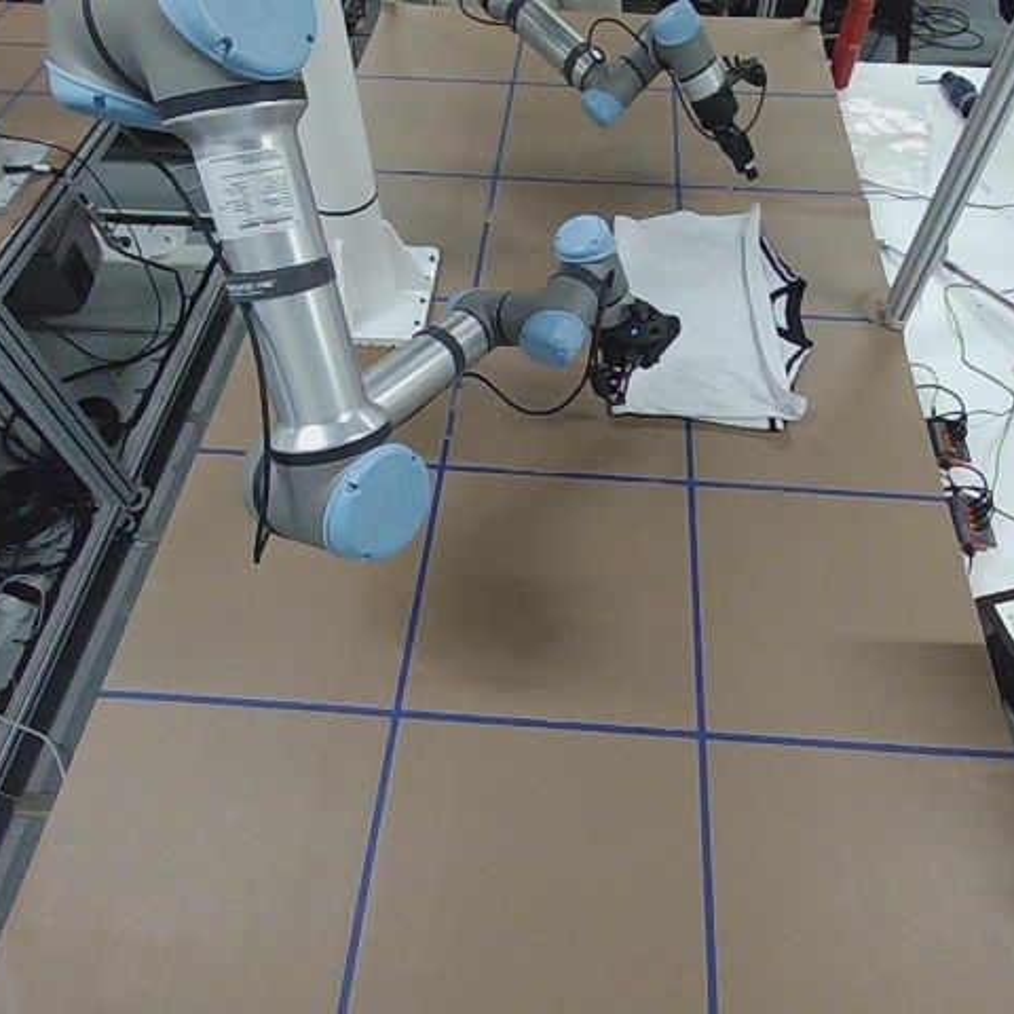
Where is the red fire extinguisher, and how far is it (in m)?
(852, 30), 2.023 m
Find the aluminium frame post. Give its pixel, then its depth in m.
(993, 127), 1.117 m
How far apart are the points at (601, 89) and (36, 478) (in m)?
1.71
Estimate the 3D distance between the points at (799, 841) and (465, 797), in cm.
40.5
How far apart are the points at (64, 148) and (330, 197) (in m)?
1.02
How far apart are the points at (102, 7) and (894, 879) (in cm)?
114.9
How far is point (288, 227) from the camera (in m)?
0.64
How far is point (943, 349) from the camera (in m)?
1.56
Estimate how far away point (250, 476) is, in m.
0.78
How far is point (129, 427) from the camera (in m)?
2.22
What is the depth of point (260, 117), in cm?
59.5
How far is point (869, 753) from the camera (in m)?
0.99
